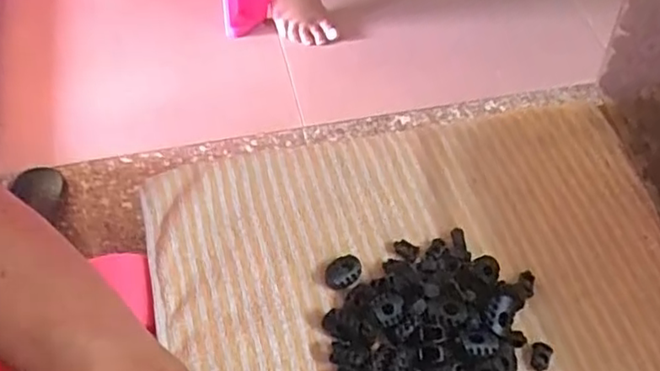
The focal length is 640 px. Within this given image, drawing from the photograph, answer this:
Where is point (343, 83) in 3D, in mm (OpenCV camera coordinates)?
(29, -219, 1360)

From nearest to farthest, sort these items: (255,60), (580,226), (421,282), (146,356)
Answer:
1. (146,356)
2. (421,282)
3. (580,226)
4. (255,60)

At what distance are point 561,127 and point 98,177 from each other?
0.75m

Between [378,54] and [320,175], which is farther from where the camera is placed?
[378,54]

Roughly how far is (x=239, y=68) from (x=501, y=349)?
3.424 ft

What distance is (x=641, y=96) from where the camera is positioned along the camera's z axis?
1.364ft

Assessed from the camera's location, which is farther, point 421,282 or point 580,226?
point 580,226

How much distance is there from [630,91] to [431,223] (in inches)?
6.32

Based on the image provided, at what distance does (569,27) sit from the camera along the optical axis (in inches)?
52.85

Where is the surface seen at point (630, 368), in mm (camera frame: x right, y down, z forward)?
(168, 102, 368)

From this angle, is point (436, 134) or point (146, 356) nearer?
point (146, 356)

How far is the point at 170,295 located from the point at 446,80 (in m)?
1.15

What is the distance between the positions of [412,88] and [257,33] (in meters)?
0.42

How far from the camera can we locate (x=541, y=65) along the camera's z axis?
1.39m

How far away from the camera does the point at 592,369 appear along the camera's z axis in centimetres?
36.5

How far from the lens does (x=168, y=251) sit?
376 millimetres

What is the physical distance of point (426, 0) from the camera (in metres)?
1.29

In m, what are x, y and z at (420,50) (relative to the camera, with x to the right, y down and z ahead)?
(0.189, -0.286, 1.336)

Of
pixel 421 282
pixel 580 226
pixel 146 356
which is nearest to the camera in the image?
pixel 146 356

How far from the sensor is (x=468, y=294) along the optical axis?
0.36 meters

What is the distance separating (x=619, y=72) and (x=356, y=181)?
19.4cm

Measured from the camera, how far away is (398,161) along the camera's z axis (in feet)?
1.41

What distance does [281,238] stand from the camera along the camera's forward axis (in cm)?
39.2
